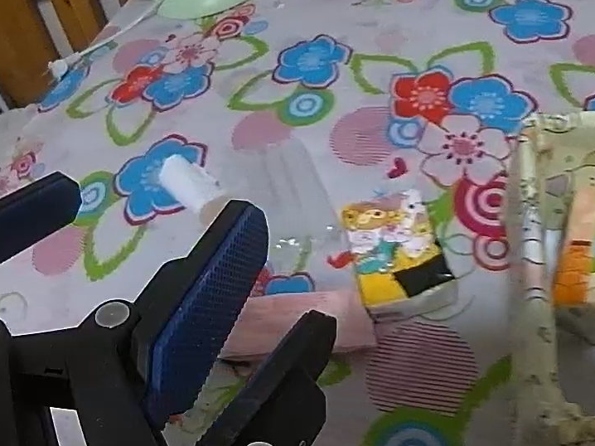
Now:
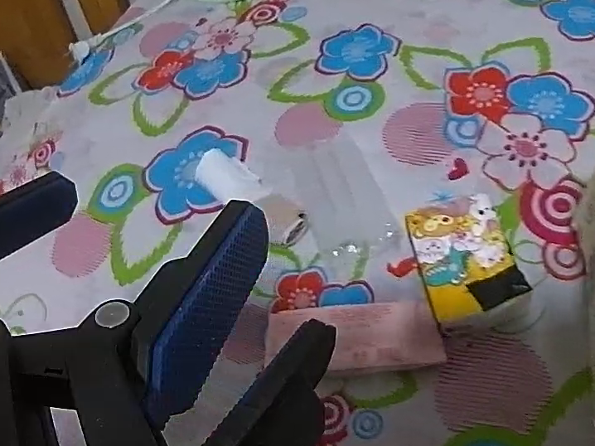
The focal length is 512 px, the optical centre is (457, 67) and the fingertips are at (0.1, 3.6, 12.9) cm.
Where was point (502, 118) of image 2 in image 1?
[443, 119]
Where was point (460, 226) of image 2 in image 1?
[391, 220]
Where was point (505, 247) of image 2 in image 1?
[431, 238]
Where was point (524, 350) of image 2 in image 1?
[451, 336]
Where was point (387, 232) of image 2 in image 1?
[327, 227]
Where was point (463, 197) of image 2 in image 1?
[396, 193]
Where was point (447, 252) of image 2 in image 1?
[376, 243]
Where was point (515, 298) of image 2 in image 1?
[439, 285]
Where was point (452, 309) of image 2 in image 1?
[380, 296]
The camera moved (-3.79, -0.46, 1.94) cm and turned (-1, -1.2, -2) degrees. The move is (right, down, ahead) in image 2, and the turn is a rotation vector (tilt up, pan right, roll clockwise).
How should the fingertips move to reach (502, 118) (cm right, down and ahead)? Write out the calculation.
Same point in image 1: (443, 119)
Lens distortion: small
With the camera's turn undone = (443, 119) rotated by (1, 1.2, 2) degrees = (452, 110)
Parallax in x = 452 - 502 = -50 px
Pixels from centre = 452 - 457 = -5 px
Depth = (focal length * move right - pixels from centre * move ahead) / parallax = (512 * (-3.79) - (-5) * 1.94) / (-50) = (-1940.48 - (-9.7)) / (-50) = -1930.78 / (-50) = 38.6 cm
Right of the camera = (x - centre x) * depth / focal length = (502 - 457) * 38.6 / 512 = 3.4 cm
Down from the camera = (y - centre y) * depth / focal length = (118 - 67) * 38.6 / 512 = 3.8 cm
Offset = (right, down, depth) - fingertips = (3.4, 3.8, 38.6) - (0.1, 3.6, 12.9) = (3.3, 0.2, 25.7) cm
Between the fingers? no
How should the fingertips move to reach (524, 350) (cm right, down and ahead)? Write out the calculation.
Same point in image 1: (451, 336)
Lens distortion: too large to triangulate
Depth: about 23.6 cm
Right of the camera: about 3.5 cm
Down from the camera: about 14.7 cm
Offset = (right, down, depth) - fingertips = (3.5, 14.7, 23.6) - (0.1, 3.6, 12.9) = (3.4, 11.1, 10.7) cm
Between the fingers? no
